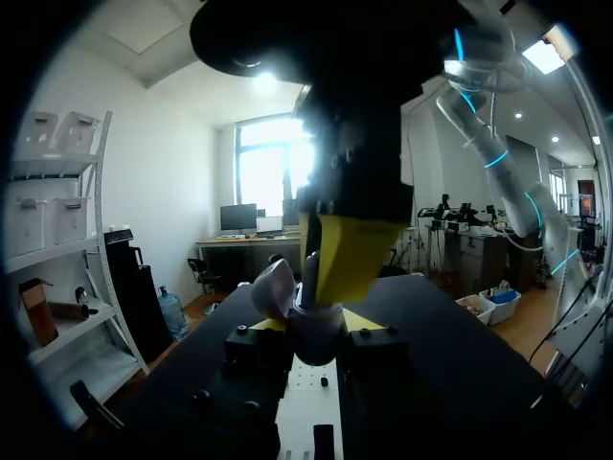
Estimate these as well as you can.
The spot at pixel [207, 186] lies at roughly 240 centimetres from the camera.
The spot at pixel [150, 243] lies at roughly 143 centimetres from the camera.
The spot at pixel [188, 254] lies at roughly 200 centimetres from the camera.
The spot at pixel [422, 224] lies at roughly 239 centimetres from the camera.
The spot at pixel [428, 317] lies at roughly 38 centimetres from the camera.
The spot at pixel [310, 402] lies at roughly 20 centimetres from the camera.
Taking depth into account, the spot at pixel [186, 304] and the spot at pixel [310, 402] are 229 centimetres apart.
